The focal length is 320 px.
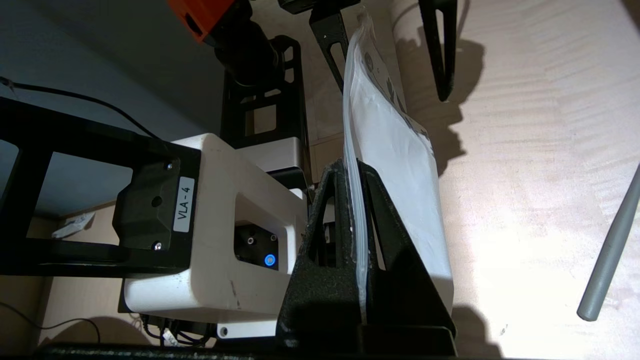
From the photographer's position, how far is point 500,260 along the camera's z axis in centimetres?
26.7

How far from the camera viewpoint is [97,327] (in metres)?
1.317

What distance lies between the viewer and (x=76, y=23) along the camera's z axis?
739 millimetres

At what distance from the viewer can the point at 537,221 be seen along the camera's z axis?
267 millimetres

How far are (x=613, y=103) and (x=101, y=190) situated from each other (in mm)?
1746

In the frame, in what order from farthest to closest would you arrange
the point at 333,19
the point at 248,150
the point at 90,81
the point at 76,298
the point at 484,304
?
the point at 76,298
the point at 90,81
the point at 248,150
the point at 484,304
the point at 333,19

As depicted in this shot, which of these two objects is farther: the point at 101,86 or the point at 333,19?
the point at 101,86

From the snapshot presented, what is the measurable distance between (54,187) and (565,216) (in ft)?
5.874

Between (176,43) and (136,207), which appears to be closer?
(136,207)

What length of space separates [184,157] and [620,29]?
402mm

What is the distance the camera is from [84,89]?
879mm

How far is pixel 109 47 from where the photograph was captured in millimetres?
812

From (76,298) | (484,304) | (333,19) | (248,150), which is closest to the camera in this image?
(333,19)

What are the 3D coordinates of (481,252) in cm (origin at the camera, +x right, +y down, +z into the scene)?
(13.8, 6.5, 27.5)

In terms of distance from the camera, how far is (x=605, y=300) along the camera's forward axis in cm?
23.3

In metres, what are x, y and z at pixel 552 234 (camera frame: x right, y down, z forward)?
(0.189, 0.047, 0.259)

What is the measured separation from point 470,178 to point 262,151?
12.52 inches

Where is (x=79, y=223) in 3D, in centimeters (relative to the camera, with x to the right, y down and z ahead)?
(-123.5, 24.2, 165.5)

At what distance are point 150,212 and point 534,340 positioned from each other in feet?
0.969

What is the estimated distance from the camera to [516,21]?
13.36 inches

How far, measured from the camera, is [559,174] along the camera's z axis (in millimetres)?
273

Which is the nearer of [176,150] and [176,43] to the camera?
[176,150]

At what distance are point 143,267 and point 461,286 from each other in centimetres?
24.3
